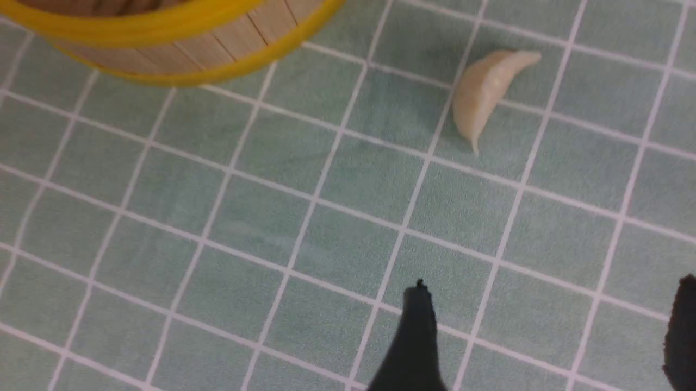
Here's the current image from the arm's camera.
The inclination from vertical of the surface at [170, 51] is 3°.
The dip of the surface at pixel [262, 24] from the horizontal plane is 84°.
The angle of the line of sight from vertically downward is 12°.
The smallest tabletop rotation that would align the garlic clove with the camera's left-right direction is 56°.
